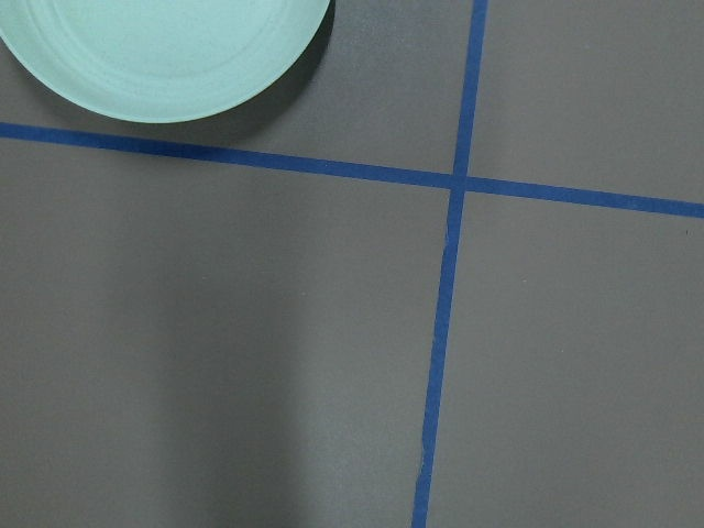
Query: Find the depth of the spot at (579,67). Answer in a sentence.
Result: I'd say 35.6 centimetres.
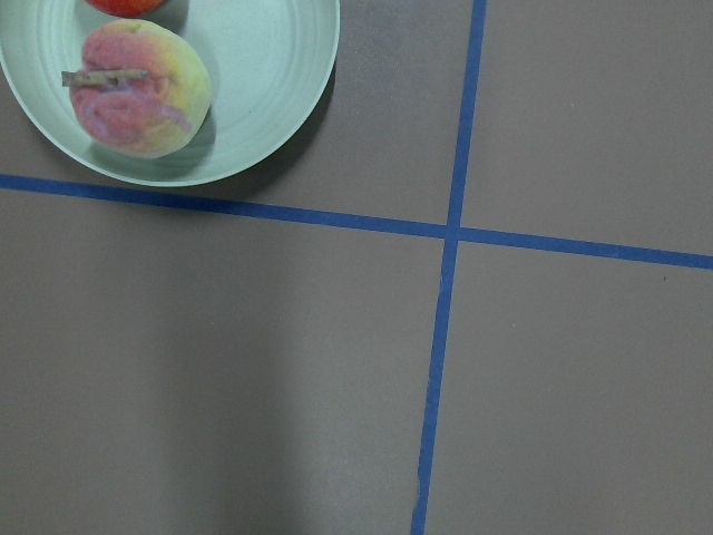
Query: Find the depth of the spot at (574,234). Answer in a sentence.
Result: I'd say 39.1 centimetres.
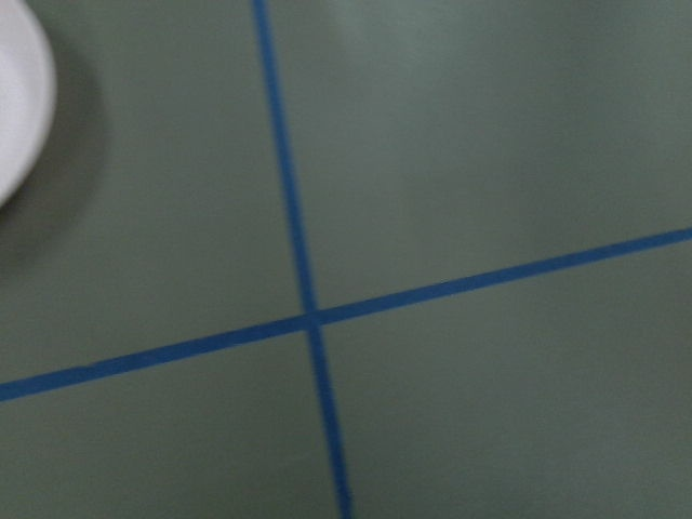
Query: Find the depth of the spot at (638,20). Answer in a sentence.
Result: I'd say 42.5 centimetres.
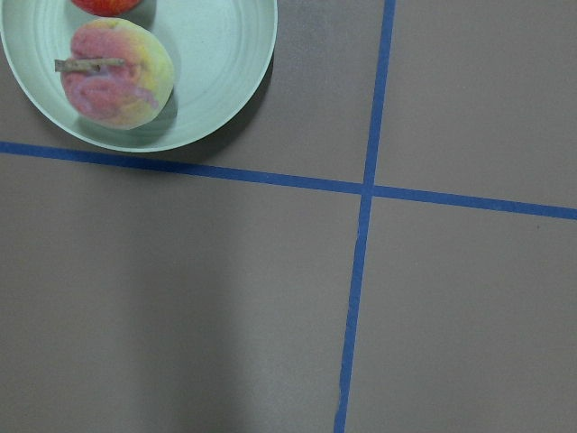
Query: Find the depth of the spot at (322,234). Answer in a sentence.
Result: I'd say 38.7 centimetres.
